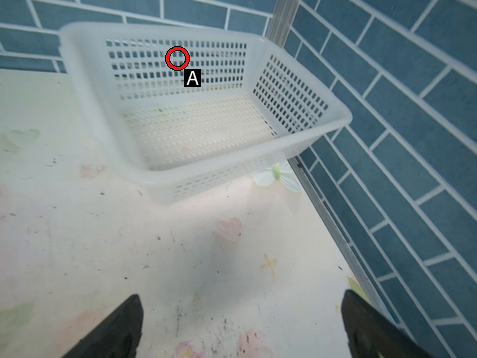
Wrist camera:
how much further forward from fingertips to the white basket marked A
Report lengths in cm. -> 33.9cm
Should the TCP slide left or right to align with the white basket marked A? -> Left
